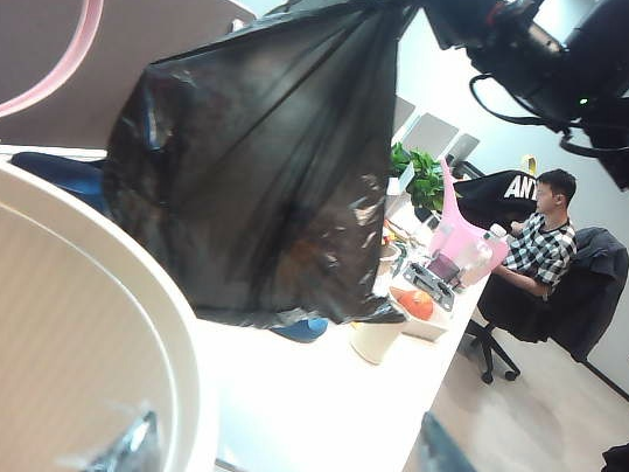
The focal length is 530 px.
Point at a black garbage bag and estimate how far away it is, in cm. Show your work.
Location: (249, 161)
Opposite edges: (242, 324), (264, 16)
Size in pixels = √((264 - 242)² + (324 - 16)²) = 309 px
Actual size ≈ 27.3 cm
Distance from the camera = focal length · actual size / size in pixels = 530 · 27.3 / 309 = 46.8 cm
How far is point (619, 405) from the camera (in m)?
4.282
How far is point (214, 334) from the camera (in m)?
0.720
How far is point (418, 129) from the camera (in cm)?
262.4
